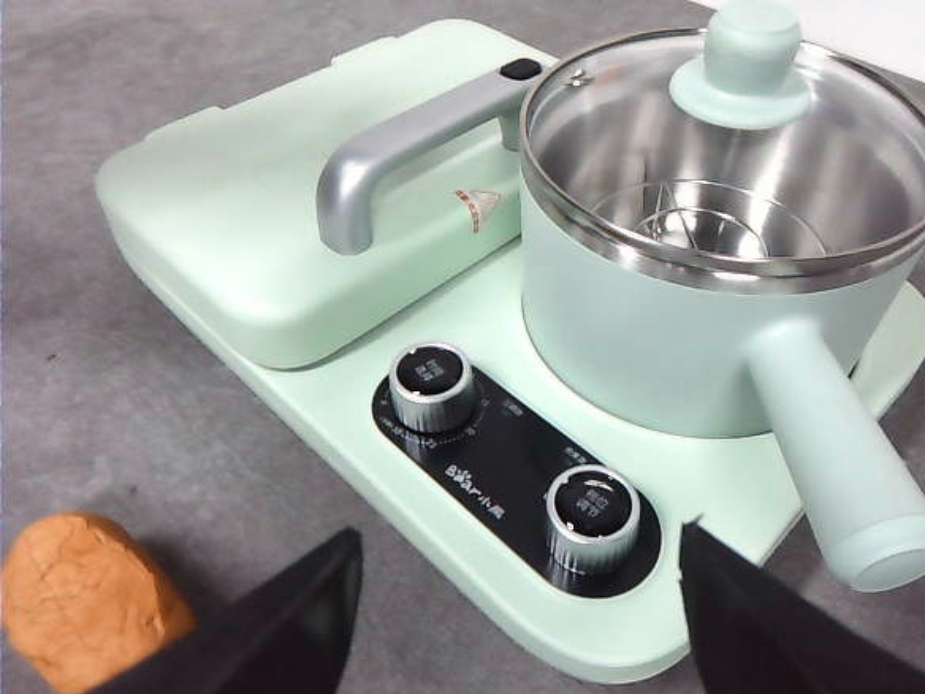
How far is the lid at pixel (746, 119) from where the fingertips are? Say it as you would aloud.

Twenty centimetres.

